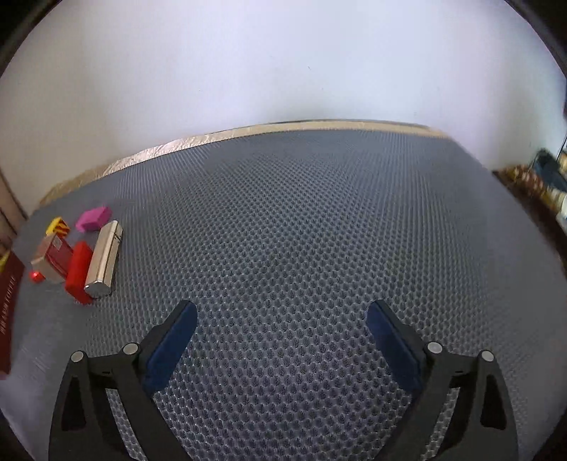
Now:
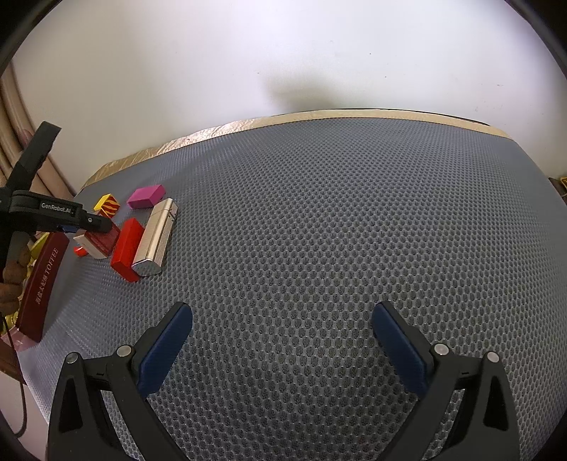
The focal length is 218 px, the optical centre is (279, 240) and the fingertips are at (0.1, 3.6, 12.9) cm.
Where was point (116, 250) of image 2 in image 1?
[70, 273]
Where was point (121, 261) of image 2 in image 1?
[75, 284]
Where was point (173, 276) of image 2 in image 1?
[122, 296]
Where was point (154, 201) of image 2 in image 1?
[101, 223]
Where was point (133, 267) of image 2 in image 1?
[85, 290]
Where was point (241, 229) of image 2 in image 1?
[187, 245]
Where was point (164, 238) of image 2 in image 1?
[111, 259]
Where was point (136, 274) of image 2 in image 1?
[89, 296]
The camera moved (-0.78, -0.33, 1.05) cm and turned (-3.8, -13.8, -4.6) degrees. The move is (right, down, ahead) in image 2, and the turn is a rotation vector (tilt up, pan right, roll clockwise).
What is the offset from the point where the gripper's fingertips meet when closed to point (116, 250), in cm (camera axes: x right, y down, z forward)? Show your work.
Same point in image 1: (70, 273)
Lens distortion: too large to triangulate
Depth by eye: about 18.5 cm
Right of the camera: about -17.5 cm
Down from the camera: about 1.0 cm
Offset = (right, down, depth) - fingertips = (-17.5, 1.0, 18.5) - (0.1, 3.6, 12.9) = (-17.6, -2.6, 5.6) cm
Would the fingertips close on that exact spot? no
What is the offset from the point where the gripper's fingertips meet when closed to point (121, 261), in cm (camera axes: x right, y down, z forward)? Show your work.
Same point in image 1: (75, 284)
Lens distortion: too large to triangulate
Depth by eye: about 17.6 cm
Right of the camera: about -15.9 cm
Down from the camera: about 2.0 cm
Offset = (right, down, depth) - fingertips = (-15.9, 2.0, 17.6) - (0.1, 3.6, 12.9) = (-16.0, -1.6, 4.7) cm
Would the fingertips close on that exact spot? no
